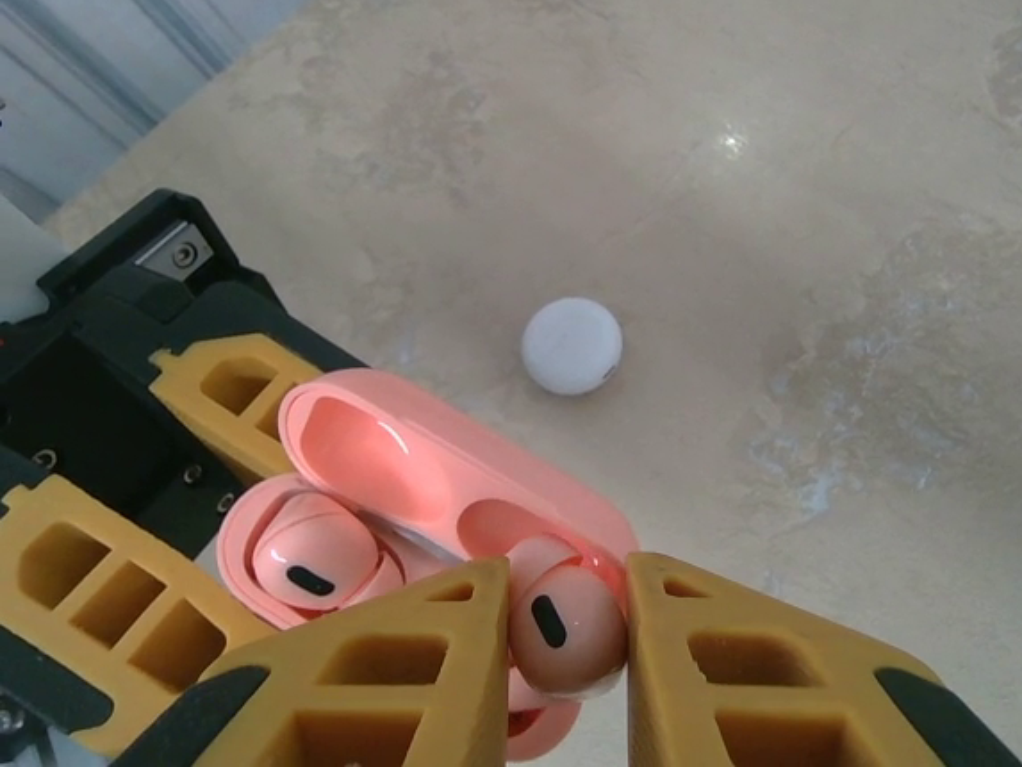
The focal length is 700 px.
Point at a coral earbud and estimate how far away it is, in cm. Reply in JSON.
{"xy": [564, 623], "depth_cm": 8.4}
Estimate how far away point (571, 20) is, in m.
0.469
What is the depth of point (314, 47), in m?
0.538
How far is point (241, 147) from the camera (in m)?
0.510
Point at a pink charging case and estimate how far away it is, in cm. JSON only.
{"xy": [370, 441], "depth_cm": 10.6}
